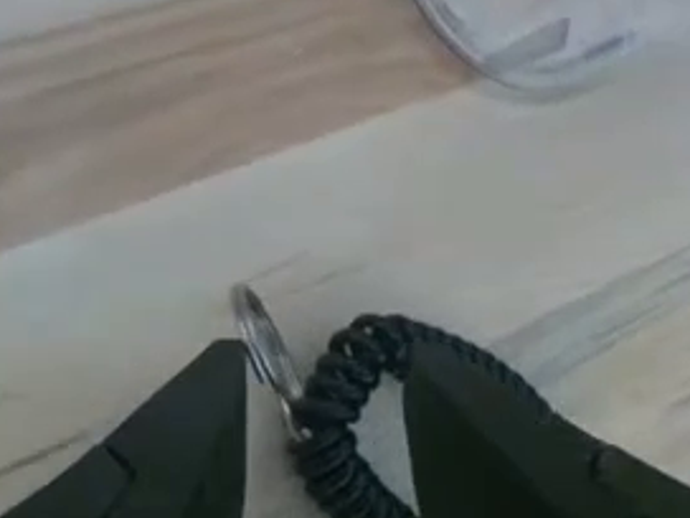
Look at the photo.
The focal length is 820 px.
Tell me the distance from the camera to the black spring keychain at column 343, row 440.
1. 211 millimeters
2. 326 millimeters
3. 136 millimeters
3.
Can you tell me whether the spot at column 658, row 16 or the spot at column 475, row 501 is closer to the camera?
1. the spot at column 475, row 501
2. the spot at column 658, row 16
1.
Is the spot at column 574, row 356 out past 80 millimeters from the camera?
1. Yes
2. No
1.
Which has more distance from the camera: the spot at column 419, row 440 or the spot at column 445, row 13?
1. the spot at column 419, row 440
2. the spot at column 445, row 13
2.
